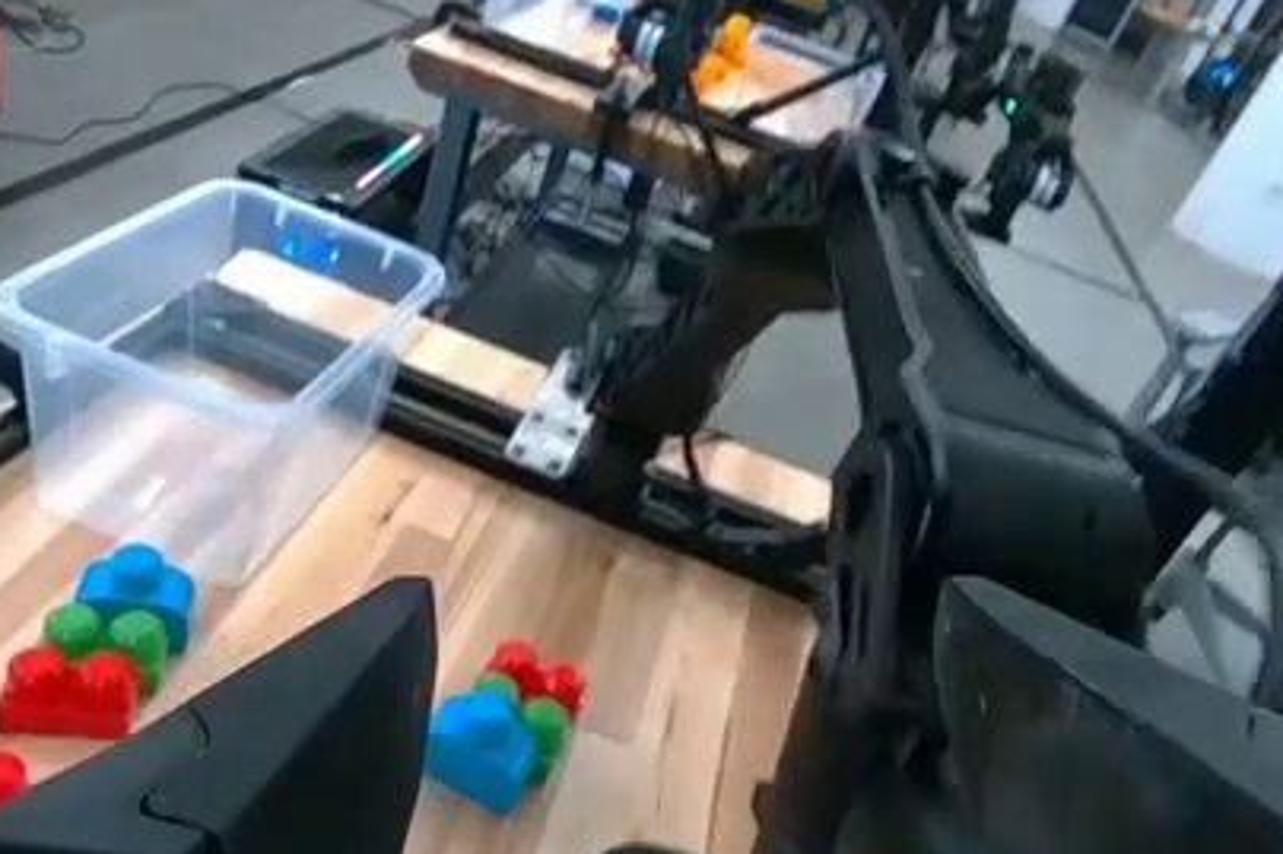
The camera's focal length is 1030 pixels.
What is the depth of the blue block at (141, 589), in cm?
56.3
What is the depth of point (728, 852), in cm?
58.8
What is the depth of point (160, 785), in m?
0.06
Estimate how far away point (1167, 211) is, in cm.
492.3
